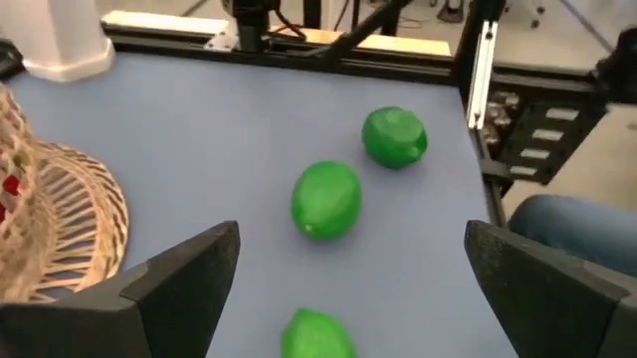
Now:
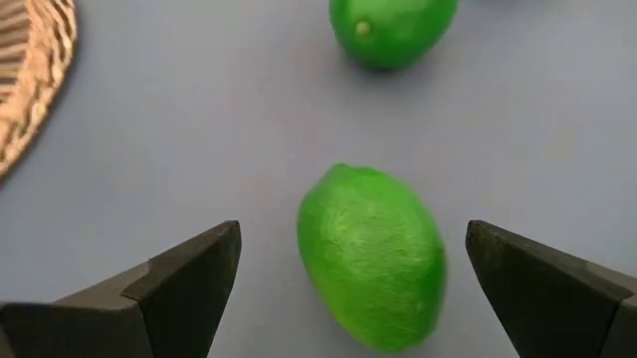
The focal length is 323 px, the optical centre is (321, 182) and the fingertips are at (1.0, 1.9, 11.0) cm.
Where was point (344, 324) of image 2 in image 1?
out of view
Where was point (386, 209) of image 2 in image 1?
[325, 336]
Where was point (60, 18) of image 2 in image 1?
[117, 211]
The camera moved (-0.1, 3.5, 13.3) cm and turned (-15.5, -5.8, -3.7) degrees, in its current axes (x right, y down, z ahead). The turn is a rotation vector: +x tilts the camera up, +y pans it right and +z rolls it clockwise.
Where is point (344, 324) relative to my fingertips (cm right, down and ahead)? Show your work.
Same point in image 1: out of view, so can't triangulate
Depth by eye ≈ 10.8 cm
Right of the camera = (x - centre x) · depth / focal length = (344 - 321) · 10.8 / 323 = 0.8 cm
Down from the camera = (y - centre y) · depth / focal length = (324 - 182) · 10.8 / 323 = 4.7 cm
Offset = (right, down, depth) - fingertips = (0.8, 4.7, 10.8) - (1.0, 1.9, 11.0) = (-0.2, 2.8, -0.2) cm
Between the fingers? no
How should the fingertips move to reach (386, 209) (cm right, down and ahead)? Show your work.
Same point in image 1: (325, 336)
Lens distortion: small
Without the rotation = (325, 336) rotated by (15.5, 5.8, 3.7) degrees = (350, 240)
Disparity in x = 350 - 386 = -36 px
Pixels from centre = 350 - 321 = 29 px
Depth = (focal length · move right - pixels from centre · move ahead) / disparity = (323 · (-0.1) - 29 · 13.3) / (-36) = (-32.3 - 385.7) / (-36) = -418 / (-36) = 11.6 cm
Right of the camera = (x - centre x) · depth / focal length = (386 - 321) · 11.6 / 323 = 2.3 cm
Down from the camera = (y - centre y) · depth / focal length = (209 - 182) · 11.6 / 323 = 1.0 cm
Offset = (right, down, depth) - fingertips = (2.3, 1.0, 11.6) - (1.0, 1.9, 11.0) = (1.3, -0.9, 0.6) cm
Between the fingers? maybe
